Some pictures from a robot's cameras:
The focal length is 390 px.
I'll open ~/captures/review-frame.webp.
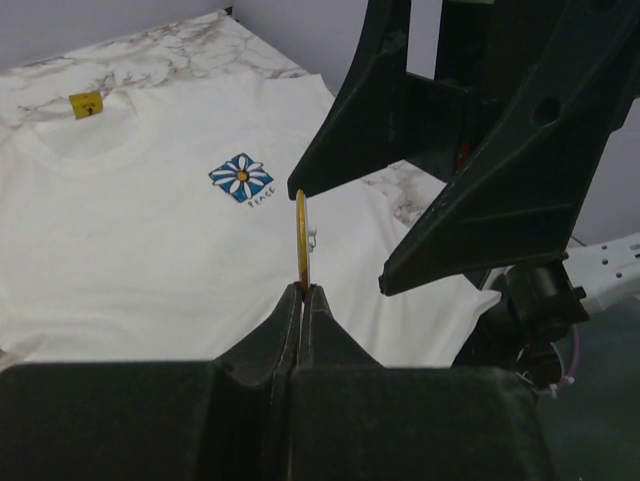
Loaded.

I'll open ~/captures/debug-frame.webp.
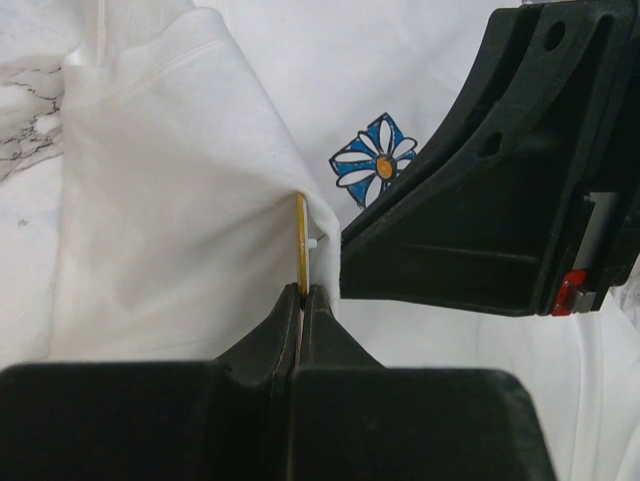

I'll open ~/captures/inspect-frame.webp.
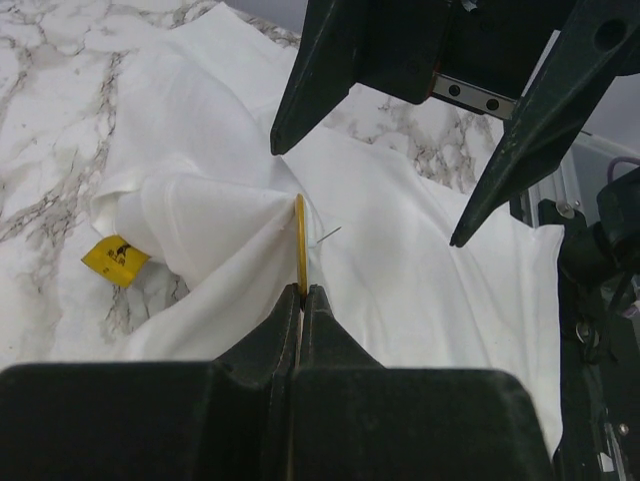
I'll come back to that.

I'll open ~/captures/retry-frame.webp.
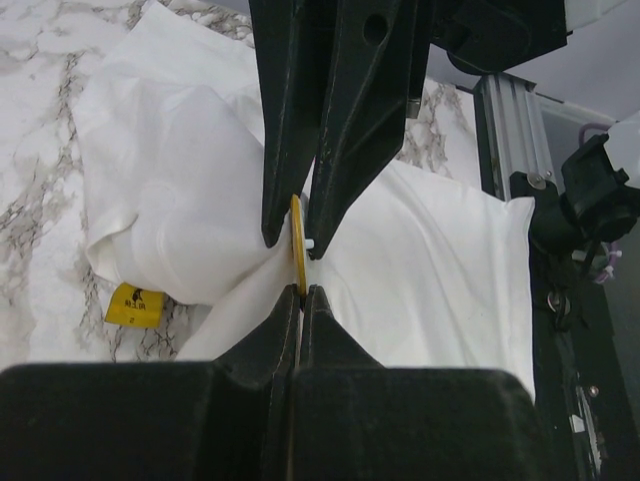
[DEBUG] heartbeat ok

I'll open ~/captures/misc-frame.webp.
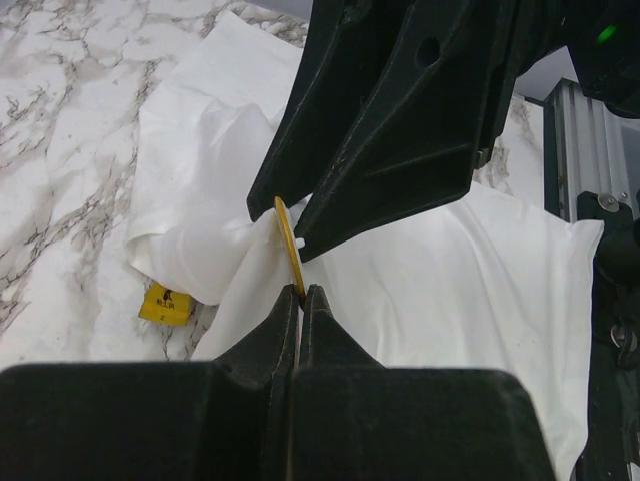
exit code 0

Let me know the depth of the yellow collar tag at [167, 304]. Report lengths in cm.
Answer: 32.5 cm
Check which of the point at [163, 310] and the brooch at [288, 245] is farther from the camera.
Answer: the point at [163, 310]
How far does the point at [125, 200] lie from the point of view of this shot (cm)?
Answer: 38.5 cm
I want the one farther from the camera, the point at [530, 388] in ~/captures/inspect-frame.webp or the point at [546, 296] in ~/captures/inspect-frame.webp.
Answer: the point at [546, 296] in ~/captures/inspect-frame.webp
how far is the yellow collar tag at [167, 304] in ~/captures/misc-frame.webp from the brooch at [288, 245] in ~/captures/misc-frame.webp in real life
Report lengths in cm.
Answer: 22.0 cm
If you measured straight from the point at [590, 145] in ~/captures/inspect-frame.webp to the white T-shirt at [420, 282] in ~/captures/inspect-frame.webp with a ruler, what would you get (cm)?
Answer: 47.0 cm
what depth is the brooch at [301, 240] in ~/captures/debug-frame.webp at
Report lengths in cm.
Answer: 14.0 cm
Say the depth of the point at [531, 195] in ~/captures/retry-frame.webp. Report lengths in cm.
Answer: 52.2 cm
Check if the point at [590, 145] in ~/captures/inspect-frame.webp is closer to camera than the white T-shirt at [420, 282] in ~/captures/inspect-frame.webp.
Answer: no
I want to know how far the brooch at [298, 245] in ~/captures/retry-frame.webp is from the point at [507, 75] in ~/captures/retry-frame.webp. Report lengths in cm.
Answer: 67.0 cm
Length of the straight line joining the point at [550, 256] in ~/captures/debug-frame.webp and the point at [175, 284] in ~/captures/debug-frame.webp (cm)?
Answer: 16.7 cm
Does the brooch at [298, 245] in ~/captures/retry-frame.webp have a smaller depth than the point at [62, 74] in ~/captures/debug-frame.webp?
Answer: yes
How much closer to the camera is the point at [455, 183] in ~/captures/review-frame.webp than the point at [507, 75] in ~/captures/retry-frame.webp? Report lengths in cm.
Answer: 51.4 cm
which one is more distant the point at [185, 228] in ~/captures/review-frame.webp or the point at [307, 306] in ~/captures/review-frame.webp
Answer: the point at [185, 228] in ~/captures/review-frame.webp
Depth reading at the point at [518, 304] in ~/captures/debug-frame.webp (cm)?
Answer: 14.4 cm
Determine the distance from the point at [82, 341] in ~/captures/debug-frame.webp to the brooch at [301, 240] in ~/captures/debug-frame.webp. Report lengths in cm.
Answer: 14.7 cm
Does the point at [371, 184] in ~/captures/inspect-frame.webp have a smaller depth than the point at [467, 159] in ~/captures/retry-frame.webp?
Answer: yes
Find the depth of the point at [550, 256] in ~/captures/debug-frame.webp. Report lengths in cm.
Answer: 13.2 cm
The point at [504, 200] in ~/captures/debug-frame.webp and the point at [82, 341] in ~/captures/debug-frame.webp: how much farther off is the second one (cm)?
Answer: 7.4 cm
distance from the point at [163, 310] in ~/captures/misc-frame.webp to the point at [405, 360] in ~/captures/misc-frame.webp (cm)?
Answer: 22.0 cm
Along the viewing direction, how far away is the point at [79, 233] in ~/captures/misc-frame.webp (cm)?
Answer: 36.2 cm
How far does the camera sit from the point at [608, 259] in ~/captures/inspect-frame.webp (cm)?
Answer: 42.4 cm
